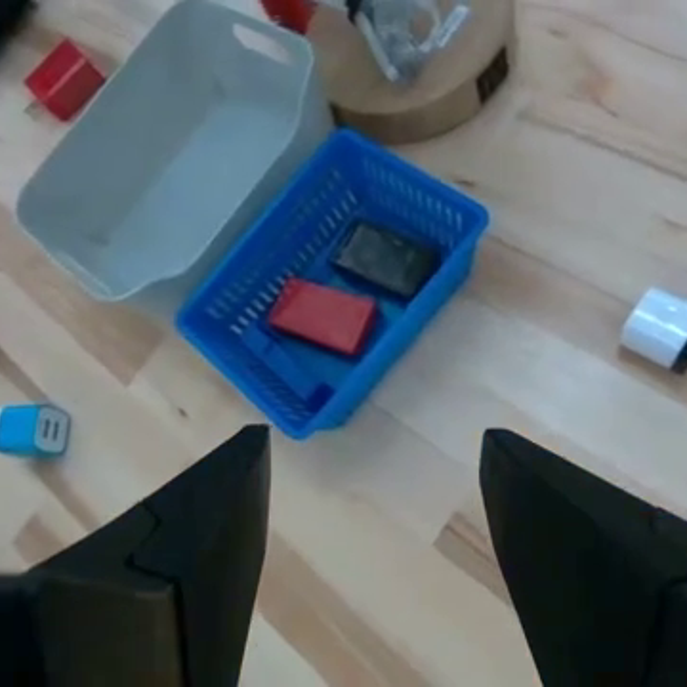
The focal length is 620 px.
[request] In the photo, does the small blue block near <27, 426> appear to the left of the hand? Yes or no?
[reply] yes
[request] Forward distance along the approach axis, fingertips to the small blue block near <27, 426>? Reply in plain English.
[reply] Something like 26.6 centimeters.
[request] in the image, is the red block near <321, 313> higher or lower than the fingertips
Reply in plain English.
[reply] In the image, the red block near <321, 313> appears higher than the fingertips.
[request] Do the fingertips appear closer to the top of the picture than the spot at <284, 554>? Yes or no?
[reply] Yes.
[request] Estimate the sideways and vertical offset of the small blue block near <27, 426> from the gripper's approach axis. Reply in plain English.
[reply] The alignment correction needed for the small blue block near <27, 426> in the tool frame is 20.4 centimeters left and 13.7 centimeters down.
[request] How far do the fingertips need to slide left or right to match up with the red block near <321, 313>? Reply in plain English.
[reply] Roughly 1.0 centimeters left for the red block near <321, 313>.
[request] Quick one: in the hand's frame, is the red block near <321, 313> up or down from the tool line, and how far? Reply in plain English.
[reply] The TCP, moving up or down in gripper coordinates to center on the red block near <321, 313>, needs to go 5.6 centimeters down.
